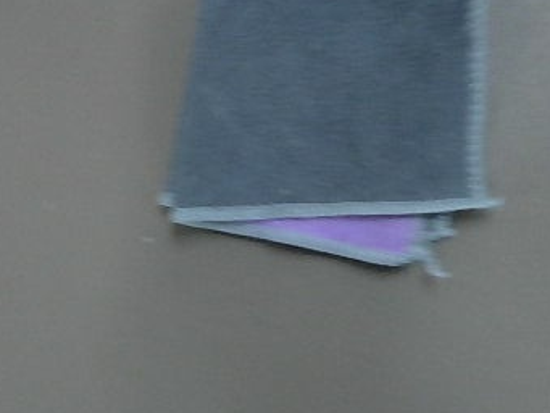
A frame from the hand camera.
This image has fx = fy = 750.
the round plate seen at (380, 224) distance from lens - round plate not found
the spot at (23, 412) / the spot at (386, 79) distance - 22.3 cm
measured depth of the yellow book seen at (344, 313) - not visible
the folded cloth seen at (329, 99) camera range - 34.2 cm
